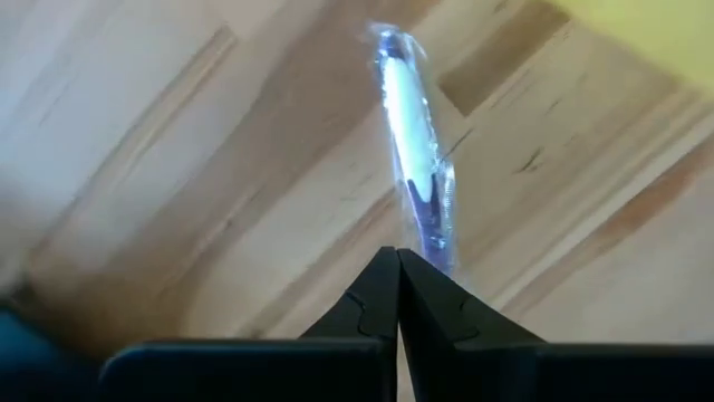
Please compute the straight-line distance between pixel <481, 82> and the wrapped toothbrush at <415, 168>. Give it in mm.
46 mm

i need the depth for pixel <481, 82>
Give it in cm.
15.5 cm

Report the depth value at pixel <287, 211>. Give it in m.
0.162 m

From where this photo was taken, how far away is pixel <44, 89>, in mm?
140 mm

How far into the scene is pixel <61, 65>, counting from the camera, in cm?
13.9 cm

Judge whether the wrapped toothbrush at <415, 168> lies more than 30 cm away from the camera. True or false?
False

